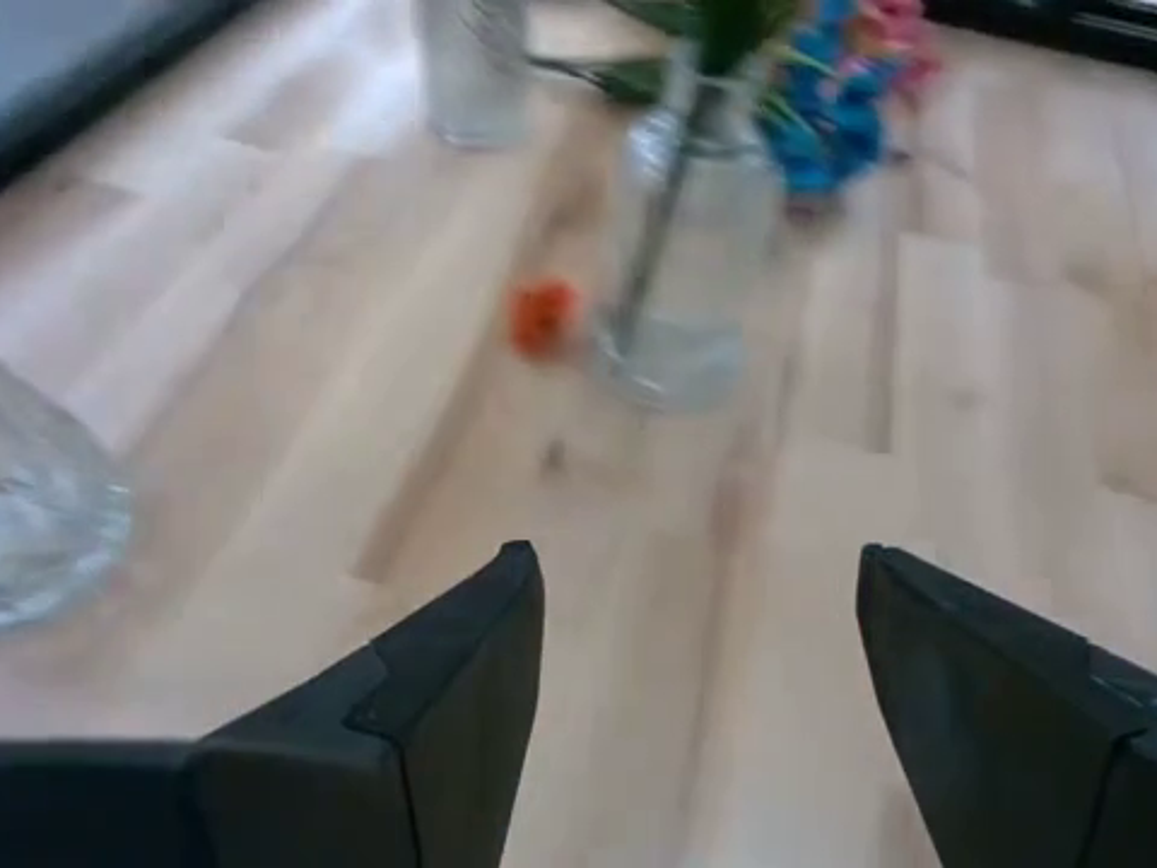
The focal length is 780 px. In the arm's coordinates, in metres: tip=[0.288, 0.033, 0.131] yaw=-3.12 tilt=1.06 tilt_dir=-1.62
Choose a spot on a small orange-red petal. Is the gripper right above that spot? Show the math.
Small orange-red petal: pixel (548, 314)
Going straight down, the gripper lands at: (612, 840)
Error right in the image: about -0.033 m
Error up in the image: about 0.197 m
Image right, in the arm's axes = (cos(yaw), sin(yaw)) = (cos(-3.12), sin(-3.12)) = (-1.000, -0.022)
Image up, in the arm's axes = (-sin(yaw), cos(yaw)) = (0.022, -1.000)
Move = error right * image right + error up * image up = -0.033 * (-1.000, -0.022) + 0.197 * (0.022, -1.000) = (0.037, -0.196) m
Target = tip + move = (0.288, 0.033) + (0.037, -0.196) = (0.325, -0.163) m
Distance to move = sqrt(0.037^2 + (-0.196)^2) = 0.199 m
Lined up (within 0.02 m)? 0.199 >= 0.02, so no
